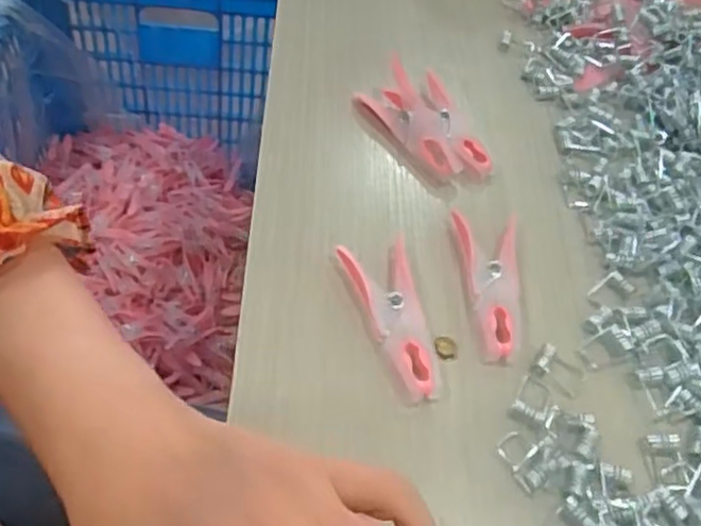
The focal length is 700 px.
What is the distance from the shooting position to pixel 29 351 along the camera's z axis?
27.1cm

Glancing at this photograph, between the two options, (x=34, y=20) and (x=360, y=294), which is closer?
(x=360, y=294)

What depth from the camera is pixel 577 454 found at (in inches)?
12.26

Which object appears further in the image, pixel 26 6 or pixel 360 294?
pixel 26 6

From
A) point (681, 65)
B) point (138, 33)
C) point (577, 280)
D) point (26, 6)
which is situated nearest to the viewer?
point (577, 280)

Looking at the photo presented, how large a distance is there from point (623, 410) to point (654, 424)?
13mm

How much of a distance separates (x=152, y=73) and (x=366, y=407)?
36.83 inches

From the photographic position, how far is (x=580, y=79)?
444mm

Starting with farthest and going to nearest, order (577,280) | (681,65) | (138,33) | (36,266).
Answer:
(138,33) → (681,65) → (577,280) → (36,266)

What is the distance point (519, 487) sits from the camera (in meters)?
0.304

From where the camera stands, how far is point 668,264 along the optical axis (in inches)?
14.48

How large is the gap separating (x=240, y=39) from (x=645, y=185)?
2.625ft

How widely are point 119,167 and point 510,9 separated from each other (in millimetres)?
771

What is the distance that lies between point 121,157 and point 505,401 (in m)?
0.932

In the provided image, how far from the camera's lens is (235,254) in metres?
1.012

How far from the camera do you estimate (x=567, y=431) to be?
316 mm

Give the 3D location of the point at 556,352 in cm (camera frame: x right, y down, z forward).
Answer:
(9.4, 3.8, 33.7)

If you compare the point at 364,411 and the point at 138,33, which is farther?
the point at 138,33

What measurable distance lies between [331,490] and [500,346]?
11.4 centimetres

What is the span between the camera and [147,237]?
3.262 feet

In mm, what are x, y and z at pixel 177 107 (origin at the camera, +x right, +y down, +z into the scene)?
(-296, -266, 1165)

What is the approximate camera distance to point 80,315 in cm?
29.4

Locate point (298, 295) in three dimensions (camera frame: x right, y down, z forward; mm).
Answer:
(-25, 14, 342)
